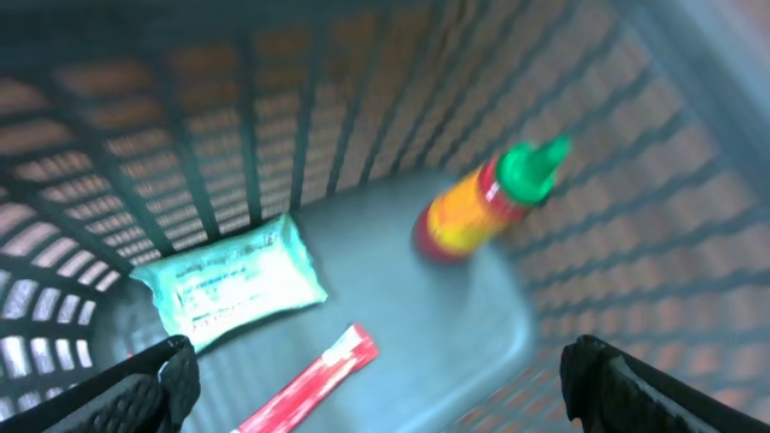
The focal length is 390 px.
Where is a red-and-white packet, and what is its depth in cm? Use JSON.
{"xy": [351, 354], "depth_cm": 32.5}
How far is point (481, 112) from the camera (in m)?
0.35
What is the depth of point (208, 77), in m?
0.17
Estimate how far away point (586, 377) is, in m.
0.09
